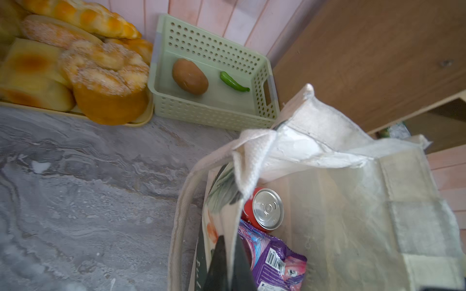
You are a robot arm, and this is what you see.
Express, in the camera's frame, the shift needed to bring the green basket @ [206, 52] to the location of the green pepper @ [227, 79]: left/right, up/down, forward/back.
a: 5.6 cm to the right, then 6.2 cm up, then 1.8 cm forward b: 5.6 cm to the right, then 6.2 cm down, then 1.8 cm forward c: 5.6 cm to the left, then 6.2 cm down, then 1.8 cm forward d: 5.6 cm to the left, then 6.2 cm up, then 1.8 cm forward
b

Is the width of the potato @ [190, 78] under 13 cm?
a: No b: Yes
b

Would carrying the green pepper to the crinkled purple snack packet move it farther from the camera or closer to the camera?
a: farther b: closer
b

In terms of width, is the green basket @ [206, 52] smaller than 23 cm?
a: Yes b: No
b

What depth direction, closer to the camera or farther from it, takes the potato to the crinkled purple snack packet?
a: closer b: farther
a

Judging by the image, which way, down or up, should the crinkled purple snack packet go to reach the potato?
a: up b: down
a

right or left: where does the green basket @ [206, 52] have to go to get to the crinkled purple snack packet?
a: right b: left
a

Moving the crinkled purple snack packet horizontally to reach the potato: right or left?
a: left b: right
a

